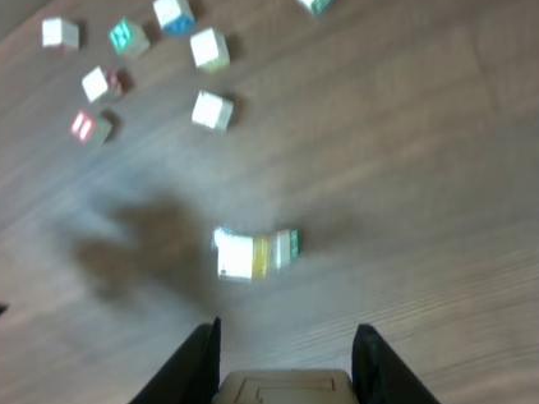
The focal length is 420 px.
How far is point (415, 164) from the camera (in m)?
0.407
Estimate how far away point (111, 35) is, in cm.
48.2
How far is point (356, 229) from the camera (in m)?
0.427
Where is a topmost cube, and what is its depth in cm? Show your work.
Location: (170, 5)
Opposite edges: (157, 19), (189, 6)
Size in pixels = √((189 - 157)² + (19 - 6)²) = 35 px
Real size ≈ 3.9 cm
Distance from the camera = focal length × real size / size in pixels = 420 × 3.9 / 35 = 46.8 cm
